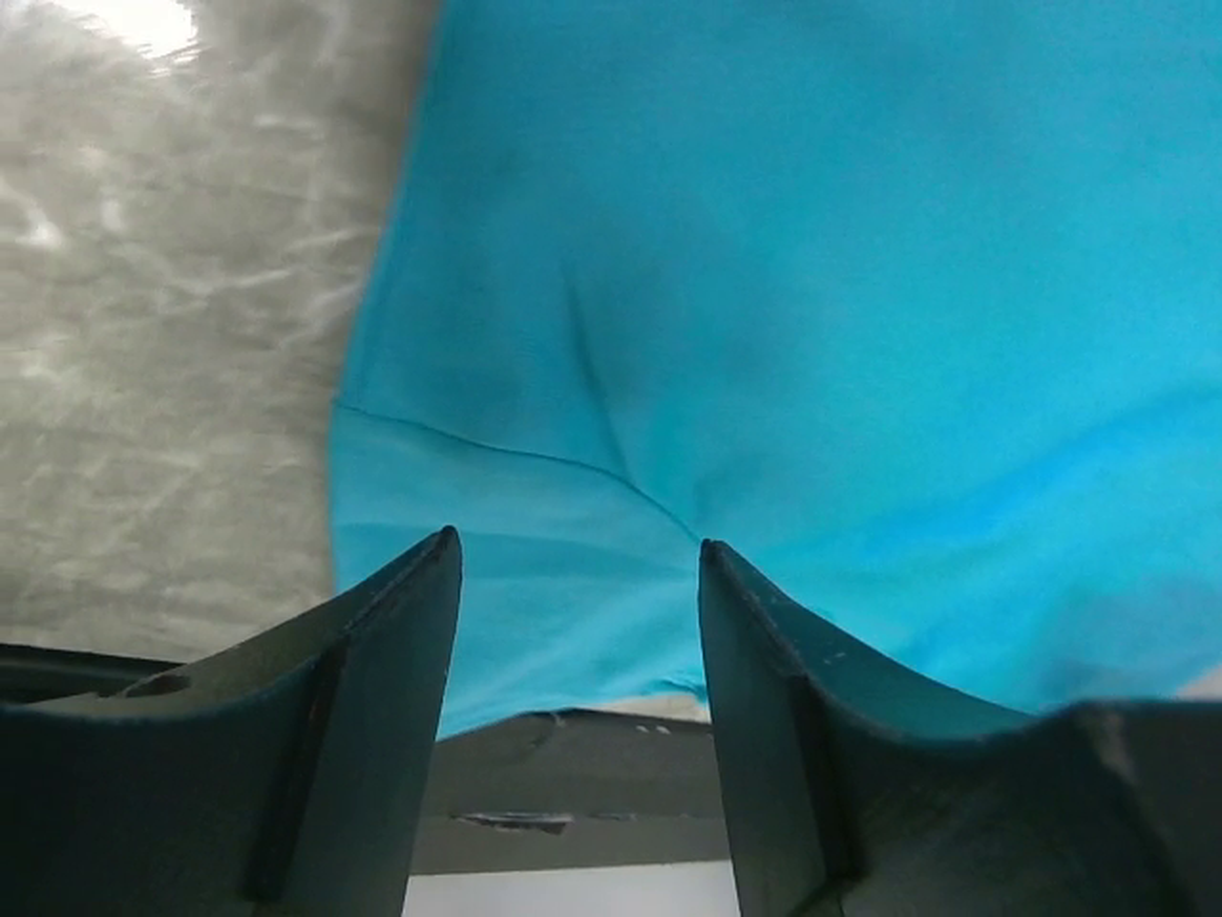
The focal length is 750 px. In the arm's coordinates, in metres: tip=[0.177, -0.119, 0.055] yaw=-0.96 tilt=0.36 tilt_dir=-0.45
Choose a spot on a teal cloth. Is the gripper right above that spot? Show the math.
Teal cloth: pixel (837, 287)
Where the gripper would land: (524, 409)
Error right in the picture ~ 0.080 m
Error up in the picture ~ 0.023 m
Picture right, in the arm's axes = (cos(yaw), sin(yaw)) = (cos(-0.96), sin(-0.96)) = (0.574, -0.819)
Picture up, in the arm's axes = (-sin(yaw), cos(yaw)) = (0.819, 0.574)
Move = error right * picture right + error up * picture up = 0.080 * (0.574, -0.819) + 0.023 * (0.819, 0.574) = (0.065, -0.052) m
Target = tip + move = (0.177, -0.119) + (0.065, -0.052) = (0.242, -0.171) m
Distance to move = sqrt(0.065**2 + (-0.052)**2) = 0.083 m
Lined up (within 0.02 m)? 0.083 >= 0.02, so no
